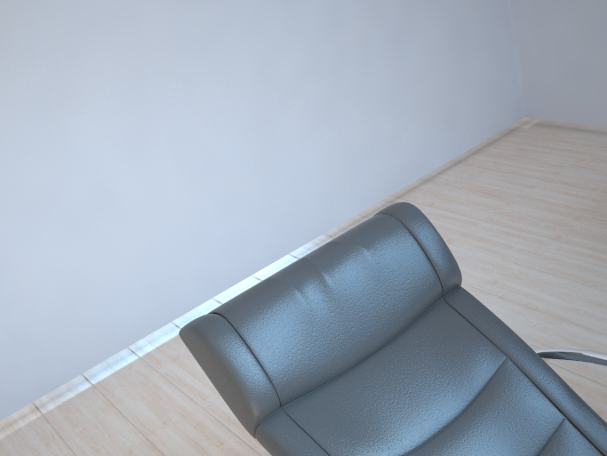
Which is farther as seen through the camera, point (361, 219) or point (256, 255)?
point (361, 219)

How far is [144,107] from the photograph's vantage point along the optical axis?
3.51 metres

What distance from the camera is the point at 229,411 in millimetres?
3145

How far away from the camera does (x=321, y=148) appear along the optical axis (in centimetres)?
415

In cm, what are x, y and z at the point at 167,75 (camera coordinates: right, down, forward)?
(-61, -69, 355)

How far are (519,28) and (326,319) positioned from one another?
3.37 meters

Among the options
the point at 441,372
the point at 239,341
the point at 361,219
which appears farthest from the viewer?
the point at 361,219

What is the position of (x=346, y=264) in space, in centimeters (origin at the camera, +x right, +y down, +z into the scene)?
(11, 9, 205)

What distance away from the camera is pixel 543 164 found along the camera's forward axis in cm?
445

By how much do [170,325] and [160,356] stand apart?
0.73 feet

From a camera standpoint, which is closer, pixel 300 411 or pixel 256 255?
pixel 300 411

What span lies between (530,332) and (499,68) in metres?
2.19

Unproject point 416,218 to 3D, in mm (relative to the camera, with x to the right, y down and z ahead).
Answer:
(308, -26, 2160)

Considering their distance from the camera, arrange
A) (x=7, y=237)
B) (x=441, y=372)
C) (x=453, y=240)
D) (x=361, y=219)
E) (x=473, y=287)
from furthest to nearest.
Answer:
(x=361, y=219) → (x=453, y=240) → (x=473, y=287) → (x=7, y=237) → (x=441, y=372)

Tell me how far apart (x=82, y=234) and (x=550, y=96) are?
293 cm

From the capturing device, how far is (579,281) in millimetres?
3352

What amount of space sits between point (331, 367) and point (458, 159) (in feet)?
9.95

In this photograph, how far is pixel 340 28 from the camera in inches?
160

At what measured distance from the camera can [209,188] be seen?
3.80 m

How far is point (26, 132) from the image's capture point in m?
3.23

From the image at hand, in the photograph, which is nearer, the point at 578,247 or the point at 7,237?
the point at 7,237

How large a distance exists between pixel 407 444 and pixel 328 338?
1.04 feet

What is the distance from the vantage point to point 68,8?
10.6 ft
